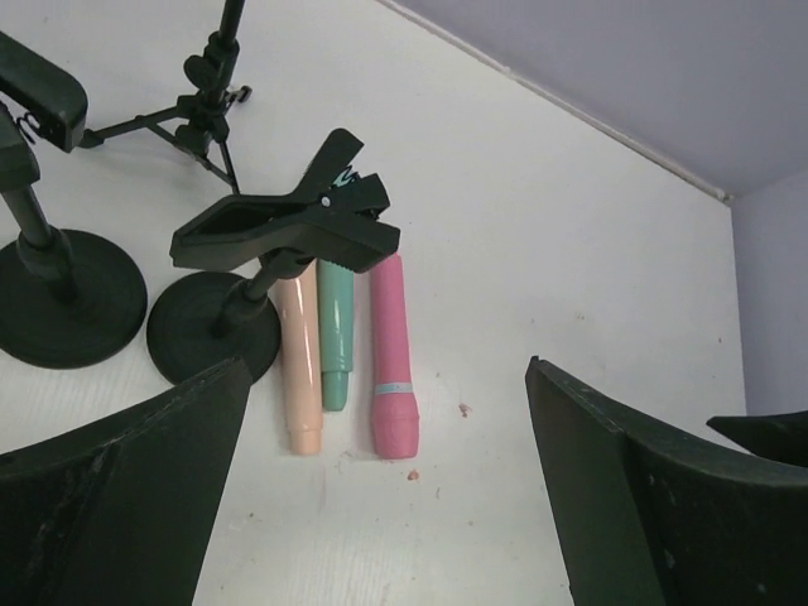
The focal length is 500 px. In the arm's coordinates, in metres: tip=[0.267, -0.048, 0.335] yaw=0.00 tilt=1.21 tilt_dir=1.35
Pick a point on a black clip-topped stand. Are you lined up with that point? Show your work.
Black clip-topped stand: at (344, 236)
Spot straight below the gripper: (214, 420)
Offset right in the picture ≈ -0.007 m, after correcting for the viewing angle (in raw pixels, the point is right of the landing spot)
Offset up in the picture ≈ 0.050 m
Picture right, in the arm's axes = (cos(yaw), sin(yaw)) = (cos(0.00), sin(0.00)) = (1.000, 0.000)
Picture up, in the arm's axes = (-sin(yaw), cos(yaw)) = (0.000, 1.000)
Move = offset right × picture right + offset up × picture up = -0.007 × (1.000, 0.000) + 0.050 × (0.000, 1.000) = (-0.007, 0.050) m
Goal = tip + move = (0.267, -0.048) + (-0.007, 0.050) = (0.260, 0.002) m
Length of the move = √((-0.007)² + 0.050²) = 0.050 m
Lined up (within 0.02 m)? 0.050 ≥ 0.02, so no
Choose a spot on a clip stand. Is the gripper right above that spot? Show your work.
Clip stand: at (206, 107)
Spot straight below the gripper: (214, 420)
Offset right in the picture ≈ -0.044 m
Offset up in the picture ≈ 0.224 m
Picture right, in the arm's axes = (cos(yaw), sin(yaw)) = (cos(0.00), sin(0.00)) = (1.000, 0.000)
Picture up, in the arm's axes = (-sin(yaw), cos(yaw)) = (0.000, 1.000)
Move = offset right × picture right + offset up × picture up = -0.044 × (1.000, 0.000) + 0.224 × (0.000, 1.000) = (-0.044, 0.224) m
Goal = tip + move = (0.267, -0.048) + (-0.044, 0.224) = (0.223, 0.176) m
Length of the move = √((-0.044)² + 0.224²) = 0.228 m
Lined up (within 0.02 m)? 0.228 ≥ 0.02, so no
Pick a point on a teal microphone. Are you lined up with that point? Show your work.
Teal microphone: at (335, 280)
Spot straight below the gripper: (214, 420)
Offset right in the picture ≈ 0.091 m
Offset up in the picture ≈ 0.129 m
Picture right, in the arm's axes = (cos(yaw), sin(yaw)) = (cos(0.00), sin(0.00)) = (1.000, 0.000)
Picture up, in the arm's axes = (-sin(yaw), cos(yaw)) = (0.000, 1.000)
Move = offset right × picture right + offset up × picture up = 0.091 × (1.000, 0.000) + 0.129 × (0.000, 1.000) = (0.091, 0.129) m
Goal = tip + move = (0.267, -0.048) + (0.091, 0.129) = (0.358, 0.081) m
Length of the move = √(0.091² + 0.129²) = 0.158 m
Lined up (within 0.02 m)? 0.158 ≥ 0.02, so no
